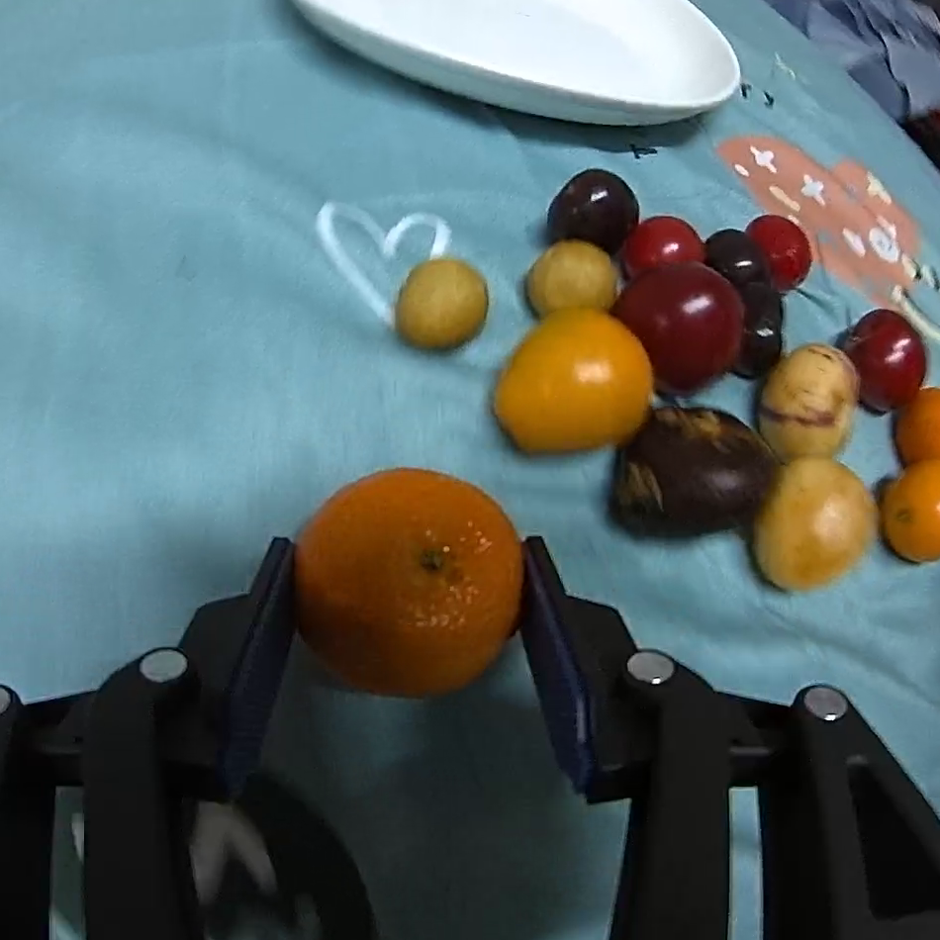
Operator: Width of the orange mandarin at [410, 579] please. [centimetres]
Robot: 3.9
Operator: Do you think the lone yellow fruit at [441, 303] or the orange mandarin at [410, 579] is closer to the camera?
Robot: orange mandarin
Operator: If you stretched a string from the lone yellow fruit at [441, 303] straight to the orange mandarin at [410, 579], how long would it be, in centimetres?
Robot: 8.8
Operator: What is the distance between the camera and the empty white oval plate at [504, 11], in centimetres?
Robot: 28.8
